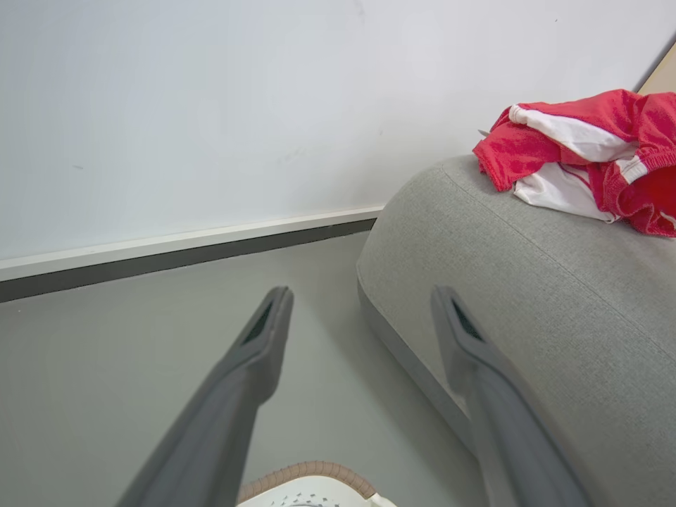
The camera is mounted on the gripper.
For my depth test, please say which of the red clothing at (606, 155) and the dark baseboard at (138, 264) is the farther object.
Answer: the dark baseboard
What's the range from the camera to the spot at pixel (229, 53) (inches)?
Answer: ~17.4 in
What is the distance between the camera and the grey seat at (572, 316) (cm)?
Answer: ~33.2 cm
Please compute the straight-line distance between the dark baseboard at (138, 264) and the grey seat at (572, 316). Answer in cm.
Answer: ~60.7 cm
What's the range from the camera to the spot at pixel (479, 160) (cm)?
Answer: ~44.0 cm
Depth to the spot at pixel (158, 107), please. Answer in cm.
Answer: ~43.8 cm
